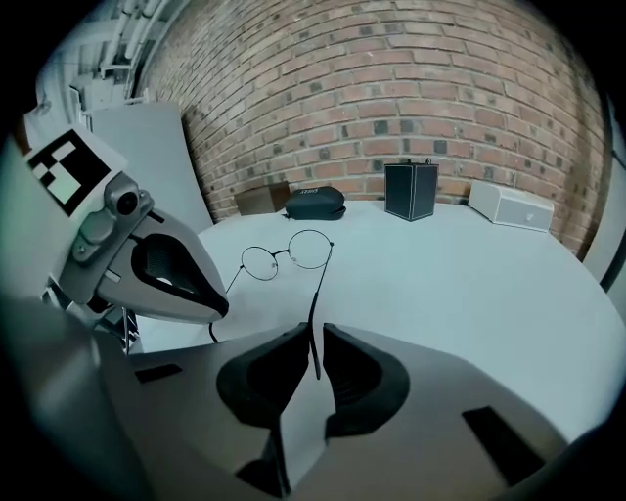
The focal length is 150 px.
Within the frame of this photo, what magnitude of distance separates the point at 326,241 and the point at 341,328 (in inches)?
7.49

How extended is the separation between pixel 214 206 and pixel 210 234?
535 mm

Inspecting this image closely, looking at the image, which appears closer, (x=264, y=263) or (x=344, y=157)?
(x=264, y=263)

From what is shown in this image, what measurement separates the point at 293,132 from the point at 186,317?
1.967 ft

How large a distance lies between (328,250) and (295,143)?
1.509 ft

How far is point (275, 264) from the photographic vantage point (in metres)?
0.237

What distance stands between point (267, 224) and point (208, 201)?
76.6 centimetres

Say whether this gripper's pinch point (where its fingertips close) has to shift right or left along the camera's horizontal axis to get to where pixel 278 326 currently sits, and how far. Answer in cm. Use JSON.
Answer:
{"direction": "left", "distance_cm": 3.2}

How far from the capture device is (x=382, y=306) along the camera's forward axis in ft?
0.452

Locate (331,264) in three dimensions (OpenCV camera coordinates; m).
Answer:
(0.021, 0.019, 0.212)

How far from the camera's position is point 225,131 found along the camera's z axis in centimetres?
52.4

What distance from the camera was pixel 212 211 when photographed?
887 millimetres

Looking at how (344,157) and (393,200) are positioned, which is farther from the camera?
(344,157)

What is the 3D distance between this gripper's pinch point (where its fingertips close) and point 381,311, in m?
0.077

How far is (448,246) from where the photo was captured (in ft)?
0.641

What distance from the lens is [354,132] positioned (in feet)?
1.255

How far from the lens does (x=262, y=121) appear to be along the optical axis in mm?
453

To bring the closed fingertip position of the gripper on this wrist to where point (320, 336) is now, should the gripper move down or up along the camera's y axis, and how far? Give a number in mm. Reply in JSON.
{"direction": "down", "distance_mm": 31}

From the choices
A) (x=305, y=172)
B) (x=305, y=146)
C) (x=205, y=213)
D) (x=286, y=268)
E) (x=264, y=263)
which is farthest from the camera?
(x=205, y=213)

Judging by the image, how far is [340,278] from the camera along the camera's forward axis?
0.185 metres

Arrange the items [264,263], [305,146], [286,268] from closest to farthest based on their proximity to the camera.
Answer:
1. [286,268]
2. [264,263]
3. [305,146]

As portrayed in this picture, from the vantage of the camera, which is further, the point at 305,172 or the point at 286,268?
the point at 305,172

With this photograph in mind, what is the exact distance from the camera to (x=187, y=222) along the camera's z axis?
66.5cm

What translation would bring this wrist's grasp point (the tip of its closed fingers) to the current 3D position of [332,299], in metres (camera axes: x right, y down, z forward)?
(0.024, 0.001, 0.052)

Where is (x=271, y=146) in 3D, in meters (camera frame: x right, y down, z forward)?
(-0.180, -0.419, 0.503)

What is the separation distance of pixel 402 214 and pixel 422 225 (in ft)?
0.164

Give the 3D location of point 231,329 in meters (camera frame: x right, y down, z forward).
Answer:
(-0.095, 0.087, 0.141)
